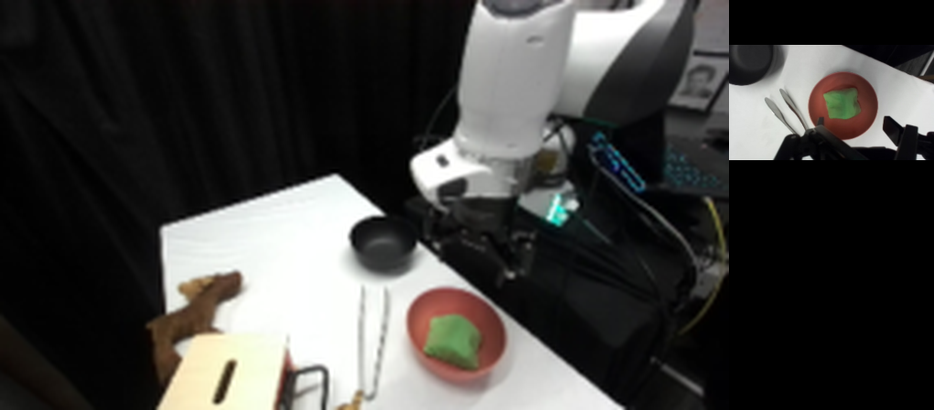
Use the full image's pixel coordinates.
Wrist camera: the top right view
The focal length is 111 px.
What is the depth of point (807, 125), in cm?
34.5
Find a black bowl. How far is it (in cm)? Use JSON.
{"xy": [752, 64], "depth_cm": 31.2}
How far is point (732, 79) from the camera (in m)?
0.275
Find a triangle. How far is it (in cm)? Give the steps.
Pixel: (842, 104)
Edges: (827, 107), (857, 101)
Apparent size = √((857 - 827)² + (107 - 101)²) = 31 px
Physical size ≈ 8.5 cm
Depth = focal length · physical size / apparent size = 111 · 8.5 / 31 = 30.4 cm
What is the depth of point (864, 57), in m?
0.308
